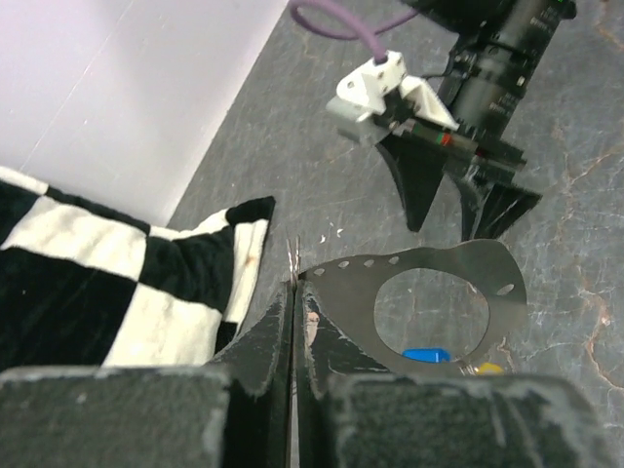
Find the depth of the spot at pixel x=448, y=224. In cm, please. Digits only. 45.7
Find the depth of the spot at pixel x=105, y=191. In cm, please. Digits only. 70.4
Find the depth of the spot at pixel x=60, y=122. In cm, please. Digits only. 64.1
Find the depth of the spot at pixel x=431, y=344. In cm, please. Digits only. 41.0
Find the depth of the spot at pixel x=148, y=144. In cm, please. Digits only. 74.6
Find the depth of the spot at pixel x=537, y=289. In cm, please. Digits only. 38.1
